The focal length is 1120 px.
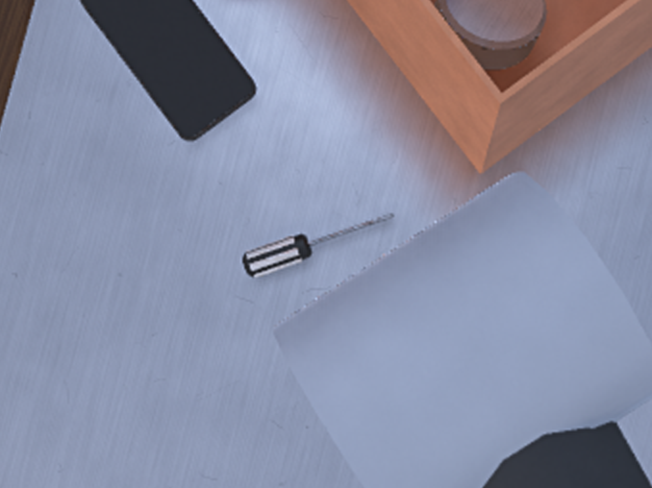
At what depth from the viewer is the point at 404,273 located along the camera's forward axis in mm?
424

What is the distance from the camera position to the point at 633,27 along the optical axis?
762 mm

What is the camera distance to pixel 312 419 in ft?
2.908

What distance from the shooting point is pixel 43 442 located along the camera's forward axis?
2.959ft

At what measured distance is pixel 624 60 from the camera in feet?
2.851

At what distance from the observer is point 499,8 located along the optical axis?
85.8 centimetres

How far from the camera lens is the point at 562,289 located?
0.400m

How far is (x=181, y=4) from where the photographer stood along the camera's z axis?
932 mm

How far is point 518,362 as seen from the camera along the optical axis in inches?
15.67
